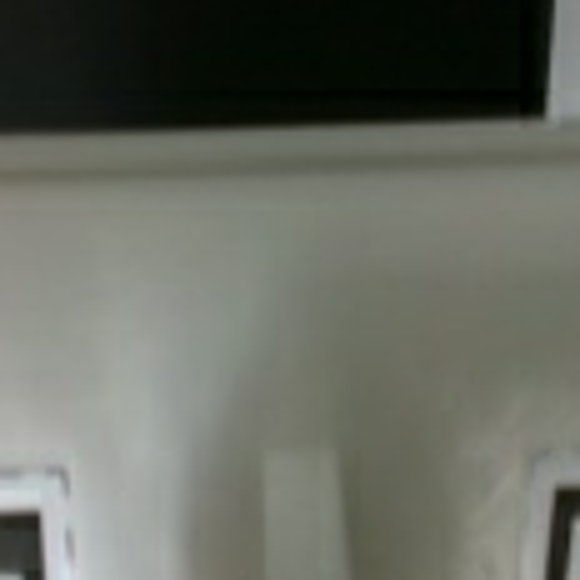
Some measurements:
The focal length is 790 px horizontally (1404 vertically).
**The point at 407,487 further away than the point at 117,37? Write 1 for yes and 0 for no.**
0

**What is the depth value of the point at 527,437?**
82 millimeters

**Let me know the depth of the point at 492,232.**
77 millimeters

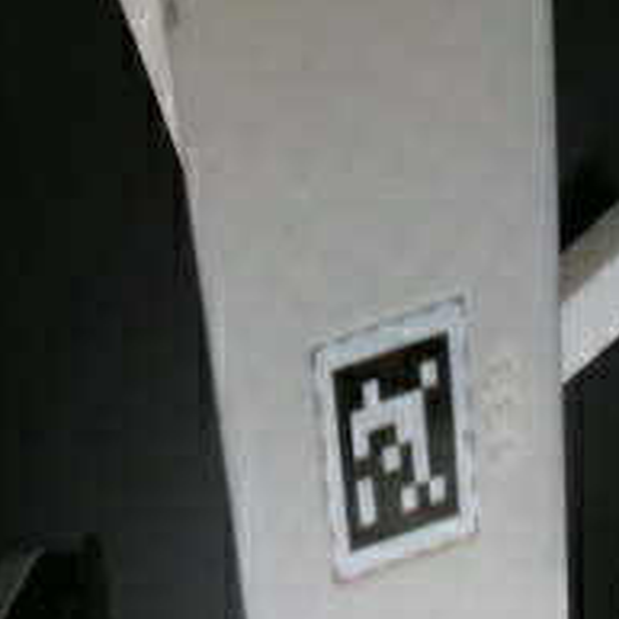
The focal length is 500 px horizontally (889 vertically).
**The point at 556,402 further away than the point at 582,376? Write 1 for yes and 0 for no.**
0

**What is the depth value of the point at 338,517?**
90 millimeters

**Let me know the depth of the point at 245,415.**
87 millimeters

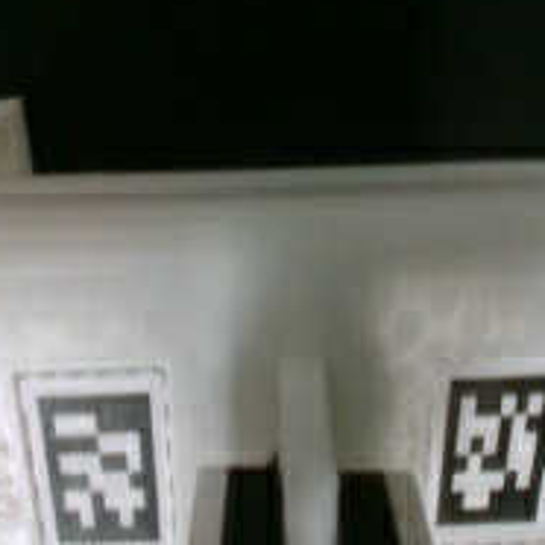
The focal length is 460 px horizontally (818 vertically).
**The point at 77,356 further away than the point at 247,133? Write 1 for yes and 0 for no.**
0

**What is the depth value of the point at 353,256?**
78 millimeters

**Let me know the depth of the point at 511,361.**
84 millimeters

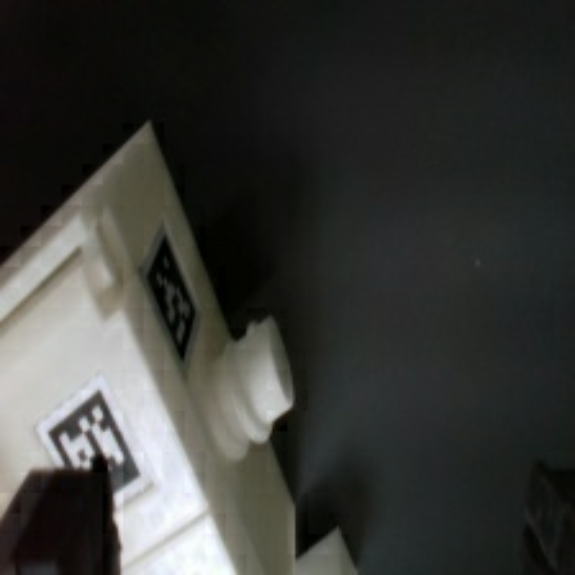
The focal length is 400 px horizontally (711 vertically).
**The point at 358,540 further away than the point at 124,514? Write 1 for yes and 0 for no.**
1

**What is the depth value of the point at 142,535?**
133 millimeters

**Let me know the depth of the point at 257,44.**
151 millimeters

